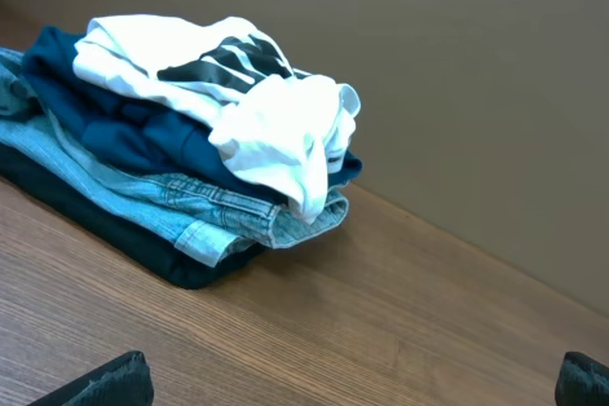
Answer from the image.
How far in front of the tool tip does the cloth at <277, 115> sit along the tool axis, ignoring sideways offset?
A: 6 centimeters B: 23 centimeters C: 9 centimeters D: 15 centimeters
B

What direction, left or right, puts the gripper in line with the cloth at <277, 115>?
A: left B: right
A

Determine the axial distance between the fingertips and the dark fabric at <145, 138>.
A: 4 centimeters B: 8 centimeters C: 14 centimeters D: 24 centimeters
D

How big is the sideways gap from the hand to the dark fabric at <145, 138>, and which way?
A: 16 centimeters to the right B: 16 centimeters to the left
B

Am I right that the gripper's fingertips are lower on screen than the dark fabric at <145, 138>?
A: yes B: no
A

